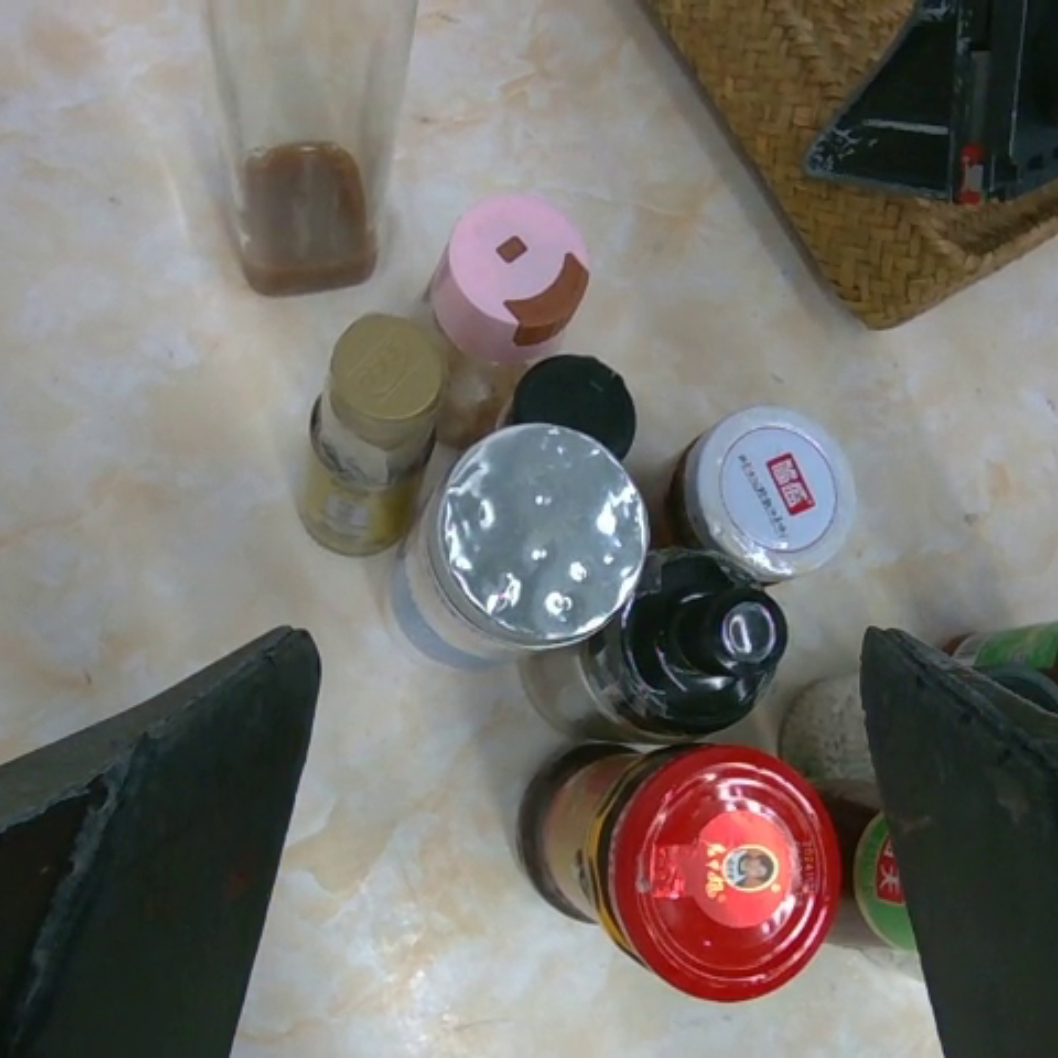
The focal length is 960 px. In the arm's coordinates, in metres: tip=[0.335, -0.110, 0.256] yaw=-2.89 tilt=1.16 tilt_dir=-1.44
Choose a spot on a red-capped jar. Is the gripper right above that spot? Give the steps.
Red-capped jar: at (675, 843)
Where the gripper would land: (426, 738)
Gap right in the picture ≈ 0.052 m
Gap up in the picture ≈ -0.033 m
Picture right, in the arm's axes = (cos(yaw), sin(yaw)) = (cos(-2.89), sin(-2.89)) = (-0.969, -0.249)
Picture up, in the arm's axes = (-sin(yaw), cos(yaw)) = (0.249, -0.969)
Move = gap right × picture right + gap up × picture up = 0.052 × (-0.969, -0.249) + (-0.033) × (0.249, -0.969) = (-0.059, 0.019) m
New position = tip + move = (0.335, -0.110) + (-0.059, 0.019) = (0.276, -0.091) m
Distance to move = √((-0.059)² + 0.019²) = 0.062 m
Lined up (within 0.02 m)? 0.062 ≥ 0.02, so no
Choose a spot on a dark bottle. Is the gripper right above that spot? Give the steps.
Dark bottle: at (662, 682)
Where the gripper would land: (426, 738)
Gap right in the picture ≈ 0.059 m
Gap up in the picture ≈ 0.012 m
Picture right, in the arm's axes = (cos(yaw), sin(yaw)) = (cos(-2.89), sin(-2.89)) = (-0.969, -0.249)
Picture up, in the arm's axes = (-sin(yaw), cos(yaw)) = (0.249, -0.969)
Move = gap right × picture right + gap up × picture up = 0.059 × (-0.969, -0.249) + 0.012 × (0.249, -0.969) = (-0.054, -0.026) m
New position = tip + move = (0.335, -0.110) + (-0.054, -0.026) = (0.281, -0.136) m
Distance to move = √((-0.054)² + (-0.026)²) = 0.060 m
Lined up (within 0.02 m)? 0.060 ≥ 0.02, so no
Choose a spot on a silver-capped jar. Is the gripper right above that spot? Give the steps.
Silver-capped jar: at (525, 545)
Where the gripper would land: (426, 738)
Gap right in the picture ≈ 0.007 m
Gap up in the picture ≈ 0.039 m
Picture right, in the arm's axes = (cos(yaw), sin(yaw)) = (cos(-2.89), sin(-2.89)) = (-0.969, -0.249)
Picture up, in the arm's axes = (-sin(yaw), cos(yaw)) = (0.249, -0.969)
Move = gap right × picture right + gap up × picture up = 0.007 × (-0.969, -0.249) + 0.039 × (0.249, -0.969) = (0.003, -0.040) m
New position = tip + move = (0.335, -0.110) + (0.003, -0.040) = (0.338, -0.150) m
Distance to move = √(0.003² + (-0.040)²) = 0.040 m
Lined up (within 0.02 m)? 0.040 ≥ 0.02, so no
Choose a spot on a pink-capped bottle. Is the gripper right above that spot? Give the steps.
Pink-capped bottle: at (508, 287)
Where the gripper would land: (426, 738)
Gap right in the picture ≈ 0.007 m
Gap up in the picture ≈ 0.133 m
Picture right, in the arm's axes = (cos(yaw), sin(yaw)) = (cos(-2.89), sin(-2.89)) = (-0.969, -0.249)
Picture up, in the arm's axes = (-sin(yaw), cos(yaw)) = (0.249, -0.969)
Move = gap right × picture right + gap up × picture up = 0.007 × (-0.969, -0.249) + 0.133 × (0.249, -0.969) = (0.026, -0.131) m
New position = tip + move = (0.335, -0.110) + (0.026, -0.131) = (0.361, -0.241) m
Distance to move = √(0.026² + (-0.131)²) = 0.134 m
Lined up (within 0.02 m)? 0.134 ≥ 0.02, so no
